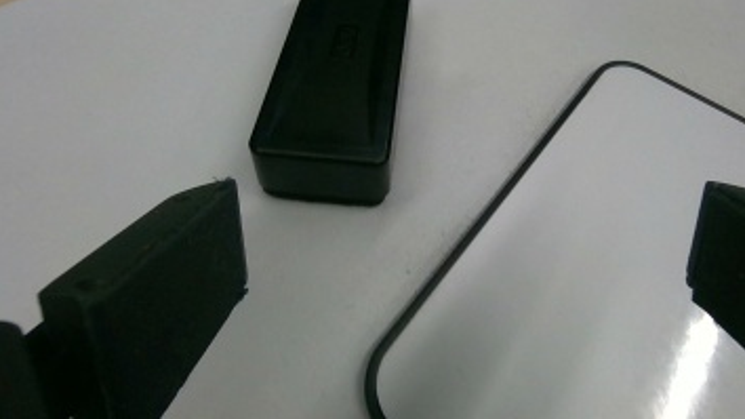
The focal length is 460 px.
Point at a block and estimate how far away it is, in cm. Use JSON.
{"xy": [333, 78], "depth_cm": 17.8}
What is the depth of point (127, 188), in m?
0.17
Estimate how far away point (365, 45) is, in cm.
19.0
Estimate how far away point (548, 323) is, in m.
0.15
